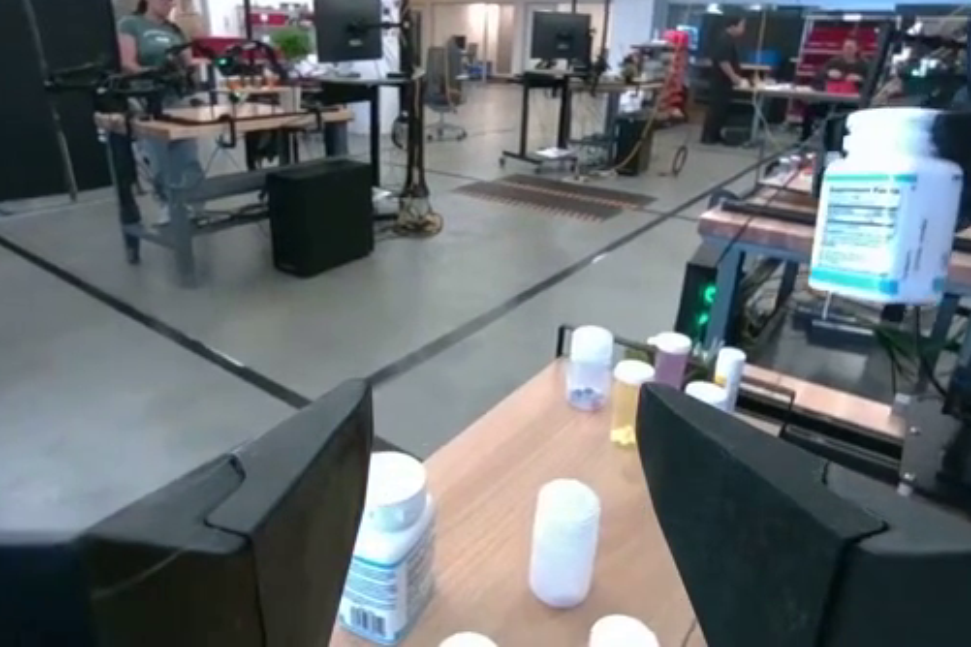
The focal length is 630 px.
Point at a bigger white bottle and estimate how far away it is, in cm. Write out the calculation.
Location: (892, 188)
Edge pixels: (874, 302), (904, 108)
Apparent span = √((904 − 874)² + (302 − 108)²) = 196 px
Real span ≈ 9.8 cm
Depth = focal length × real span / apparent span = 630 × 9.8 / 196 = 31.5 cm
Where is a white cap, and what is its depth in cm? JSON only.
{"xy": [630, 367], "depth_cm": 45.6}
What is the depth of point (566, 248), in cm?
416.1
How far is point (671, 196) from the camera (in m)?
5.38
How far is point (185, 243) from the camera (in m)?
3.28
